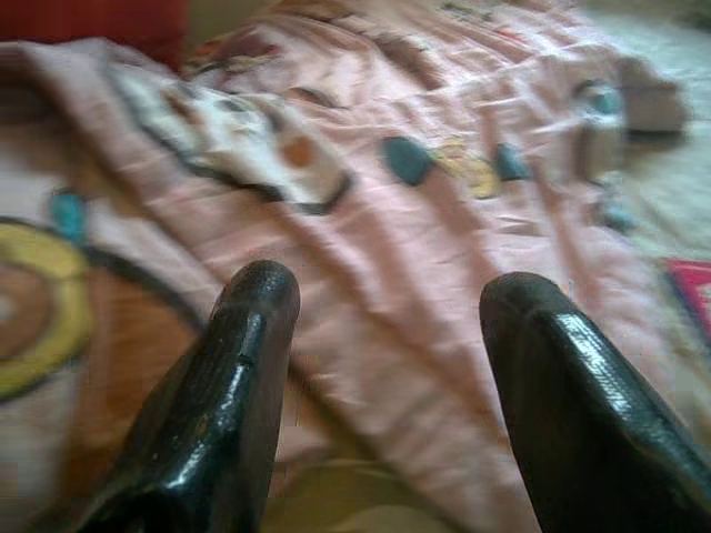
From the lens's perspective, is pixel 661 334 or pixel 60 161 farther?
pixel 661 334

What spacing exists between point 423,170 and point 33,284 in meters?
0.273

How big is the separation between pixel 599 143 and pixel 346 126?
240 millimetres

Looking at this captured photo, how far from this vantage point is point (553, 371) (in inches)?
2.67

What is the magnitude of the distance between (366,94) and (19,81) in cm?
34.7

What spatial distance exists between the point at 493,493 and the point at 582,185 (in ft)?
0.948

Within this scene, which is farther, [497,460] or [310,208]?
[310,208]

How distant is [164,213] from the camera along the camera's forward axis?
220 mm

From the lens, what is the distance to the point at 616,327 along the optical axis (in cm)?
29.8

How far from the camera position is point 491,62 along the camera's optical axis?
0.670m

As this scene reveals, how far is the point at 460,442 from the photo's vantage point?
0.232 m

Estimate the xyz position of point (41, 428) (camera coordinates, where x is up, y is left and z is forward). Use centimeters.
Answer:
(-5.8, 11.4, 16.1)

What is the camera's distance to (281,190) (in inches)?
10.13

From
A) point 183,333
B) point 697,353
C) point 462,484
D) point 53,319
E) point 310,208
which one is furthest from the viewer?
point 697,353

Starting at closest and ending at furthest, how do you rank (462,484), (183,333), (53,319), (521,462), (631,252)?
(521,462) < (53,319) < (183,333) < (462,484) < (631,252)

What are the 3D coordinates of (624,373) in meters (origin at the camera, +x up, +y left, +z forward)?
(-0.015, -0.038, 0.062)

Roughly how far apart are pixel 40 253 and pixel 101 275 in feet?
0.077

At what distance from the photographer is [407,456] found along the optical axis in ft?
0.752

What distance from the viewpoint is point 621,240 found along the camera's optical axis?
0.372 metres

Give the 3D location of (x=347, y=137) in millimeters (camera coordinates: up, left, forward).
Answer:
(107, 7, 365)

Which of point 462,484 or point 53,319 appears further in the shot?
point 462,484

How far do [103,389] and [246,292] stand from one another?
0.407ft

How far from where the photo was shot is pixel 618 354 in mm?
66
